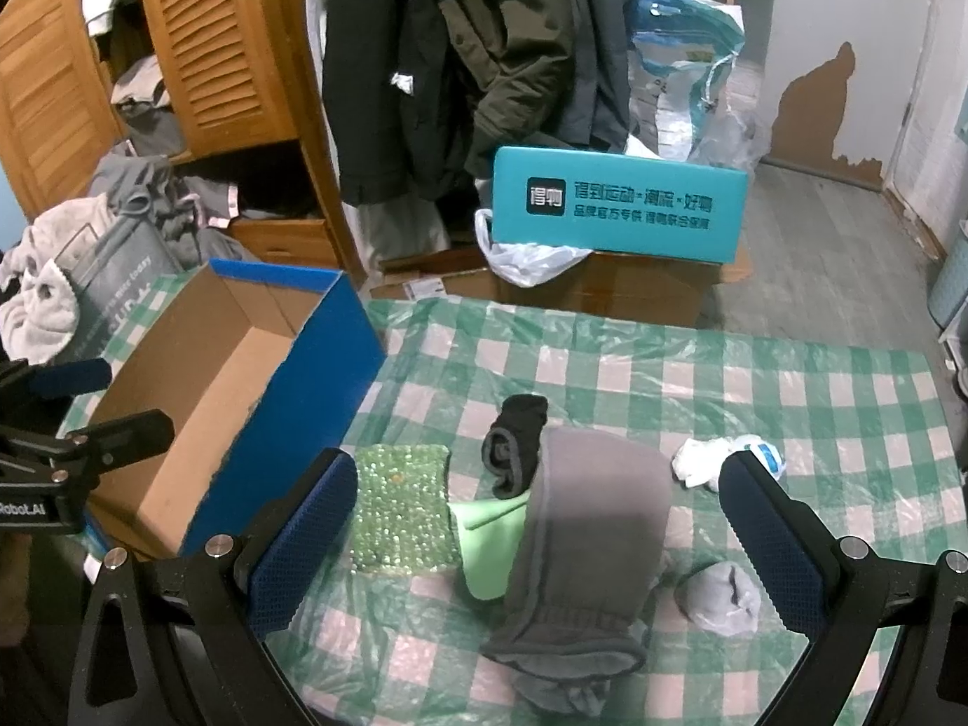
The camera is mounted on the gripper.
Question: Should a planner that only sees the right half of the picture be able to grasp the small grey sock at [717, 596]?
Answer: yes

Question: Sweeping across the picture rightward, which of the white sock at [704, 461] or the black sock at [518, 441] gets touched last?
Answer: the white sock

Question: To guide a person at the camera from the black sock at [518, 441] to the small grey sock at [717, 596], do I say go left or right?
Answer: right

